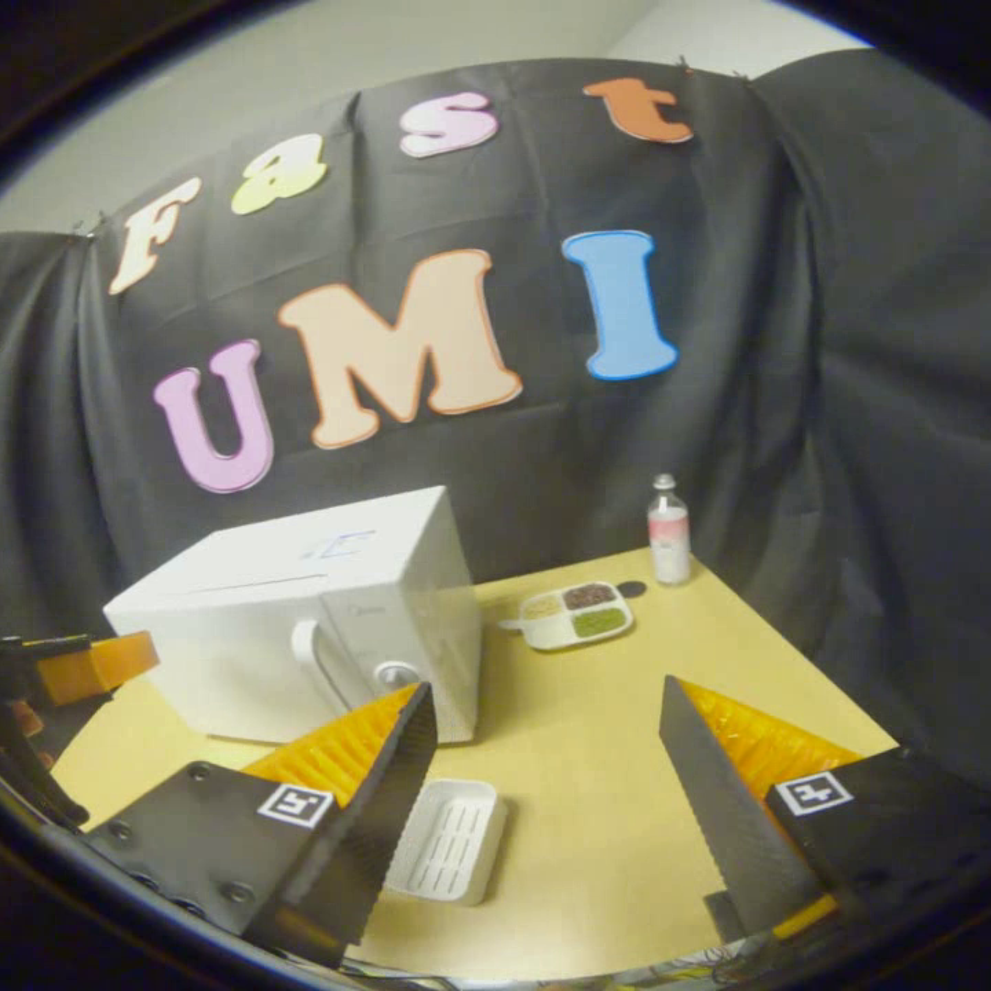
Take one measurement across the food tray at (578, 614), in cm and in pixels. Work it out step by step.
True size ≈ 16.3 cm
Opposite edges: (517, 630), (626, 602)
Apparent size = √((626 − 517)² + (630 − 602)²) = 113 px
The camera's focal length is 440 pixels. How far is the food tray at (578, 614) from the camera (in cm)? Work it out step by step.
Distance from the camera = focal length × true size / apparent size = 440 × 16.3 / 113 = 63.5 cm
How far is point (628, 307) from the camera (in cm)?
64.1
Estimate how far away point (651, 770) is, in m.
0.331
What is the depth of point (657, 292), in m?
0.636
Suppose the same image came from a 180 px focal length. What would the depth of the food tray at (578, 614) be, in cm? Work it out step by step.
Distance from the camera = focal length × true size / apparent size = 180 × 16.3 / 113 = 26.0 cm
